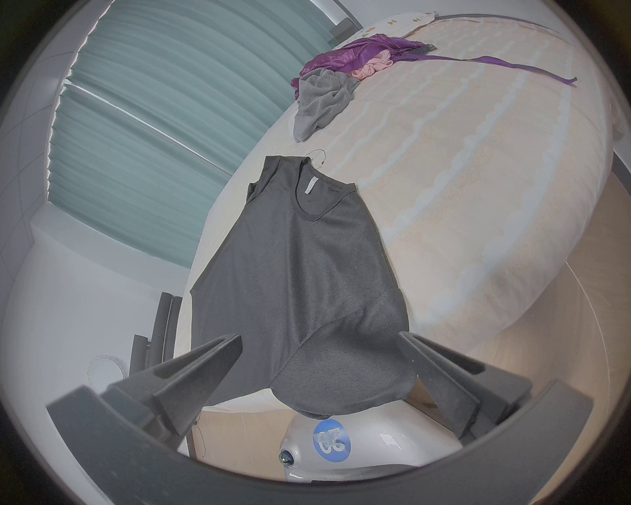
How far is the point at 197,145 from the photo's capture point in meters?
1.195

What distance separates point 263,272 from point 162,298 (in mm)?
2442

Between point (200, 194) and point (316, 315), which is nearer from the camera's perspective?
point (316, 315)

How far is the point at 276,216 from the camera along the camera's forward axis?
1.030 feet

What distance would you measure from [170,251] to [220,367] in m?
2.704

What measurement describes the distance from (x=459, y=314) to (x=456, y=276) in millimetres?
28

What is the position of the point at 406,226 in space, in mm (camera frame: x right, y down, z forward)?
(82, -24, 142)

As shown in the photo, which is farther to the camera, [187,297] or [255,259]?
[187,297]

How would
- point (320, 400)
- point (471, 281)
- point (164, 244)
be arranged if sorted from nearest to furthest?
1. point (471, 281)
2. point (320, 400)
3. point (164, 244)

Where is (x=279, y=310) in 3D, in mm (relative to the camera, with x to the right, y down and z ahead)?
(-46, 74, 209)

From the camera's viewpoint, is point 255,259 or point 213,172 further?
point 213,172

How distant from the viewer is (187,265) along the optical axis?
2.202 meters

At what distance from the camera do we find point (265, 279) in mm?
259

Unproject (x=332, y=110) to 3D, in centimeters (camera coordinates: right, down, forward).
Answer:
(4.0, -32.7, 32.2)

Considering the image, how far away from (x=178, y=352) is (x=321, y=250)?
2.700 ft

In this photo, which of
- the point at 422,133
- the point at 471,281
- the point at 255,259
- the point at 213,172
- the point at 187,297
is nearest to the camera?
the point at 471,281

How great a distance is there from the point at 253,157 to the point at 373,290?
3.353 feet

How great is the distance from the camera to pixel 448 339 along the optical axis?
9.3 centimetres

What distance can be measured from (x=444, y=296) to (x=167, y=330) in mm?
2495

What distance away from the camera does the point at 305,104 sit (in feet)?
1.120

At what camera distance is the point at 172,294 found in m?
1.896

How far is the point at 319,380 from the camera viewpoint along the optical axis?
13.4 cm

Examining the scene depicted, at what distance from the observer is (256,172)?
2.008 ft
